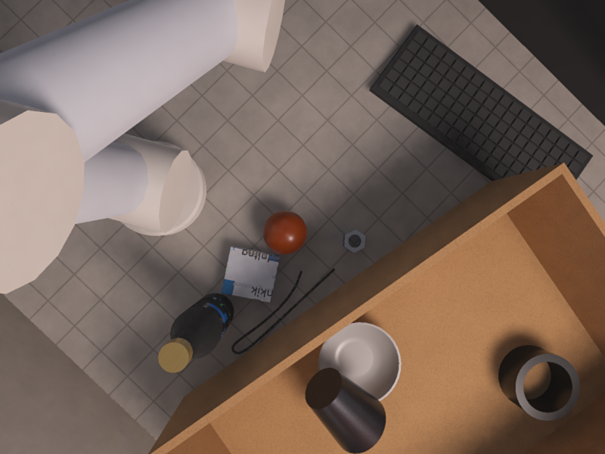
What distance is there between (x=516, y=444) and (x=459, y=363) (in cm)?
16.0

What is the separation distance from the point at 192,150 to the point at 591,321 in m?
0.681

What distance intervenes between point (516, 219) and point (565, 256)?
88mm

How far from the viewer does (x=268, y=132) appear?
0.633 m

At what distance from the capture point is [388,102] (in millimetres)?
632

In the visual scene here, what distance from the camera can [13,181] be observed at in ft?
0.694

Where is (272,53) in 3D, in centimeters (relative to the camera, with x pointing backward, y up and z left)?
(-49.6, 21.8, 3.8)

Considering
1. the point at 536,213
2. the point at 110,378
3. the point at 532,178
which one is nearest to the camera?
the point at 532,178

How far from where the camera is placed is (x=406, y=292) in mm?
634

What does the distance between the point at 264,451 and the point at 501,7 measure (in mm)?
796

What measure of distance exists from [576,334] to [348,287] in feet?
1.285

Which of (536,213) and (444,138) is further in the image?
(444,138)

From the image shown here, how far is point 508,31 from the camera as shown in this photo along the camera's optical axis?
65.3 centimetres

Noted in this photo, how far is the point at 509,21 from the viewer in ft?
2.094

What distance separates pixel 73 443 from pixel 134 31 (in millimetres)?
807

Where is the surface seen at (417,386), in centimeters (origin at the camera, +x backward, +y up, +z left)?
(-63.2, -25.5, -18.5)

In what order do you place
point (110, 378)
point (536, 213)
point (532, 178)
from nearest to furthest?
point (532, 178) < point (536, 213) < point (110, 378)

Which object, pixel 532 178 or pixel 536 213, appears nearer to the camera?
pixel 532 178

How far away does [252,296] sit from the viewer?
59.9 centimetres

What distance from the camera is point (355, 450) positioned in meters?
0.525

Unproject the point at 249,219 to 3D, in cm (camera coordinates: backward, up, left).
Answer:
(-62.9, 1.1, 8.4)

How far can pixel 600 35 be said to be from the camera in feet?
1.789

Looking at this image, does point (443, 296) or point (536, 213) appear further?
point (443, 296)
